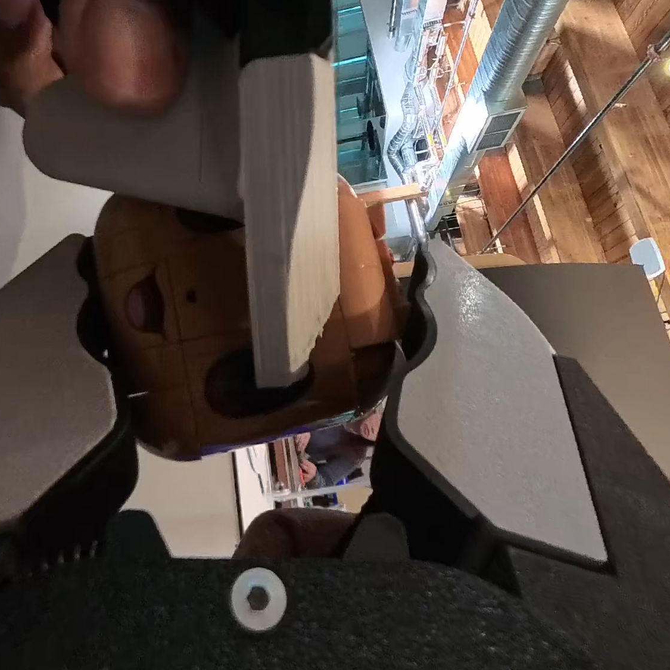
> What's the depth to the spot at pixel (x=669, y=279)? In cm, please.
342cm
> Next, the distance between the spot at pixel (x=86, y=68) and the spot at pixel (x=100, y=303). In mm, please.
47mm
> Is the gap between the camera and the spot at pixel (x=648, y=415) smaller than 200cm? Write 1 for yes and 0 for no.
1
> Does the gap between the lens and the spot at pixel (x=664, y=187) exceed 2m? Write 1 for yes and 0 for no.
1
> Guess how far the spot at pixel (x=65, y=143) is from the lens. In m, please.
0.08m
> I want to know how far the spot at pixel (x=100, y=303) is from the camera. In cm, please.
9cm
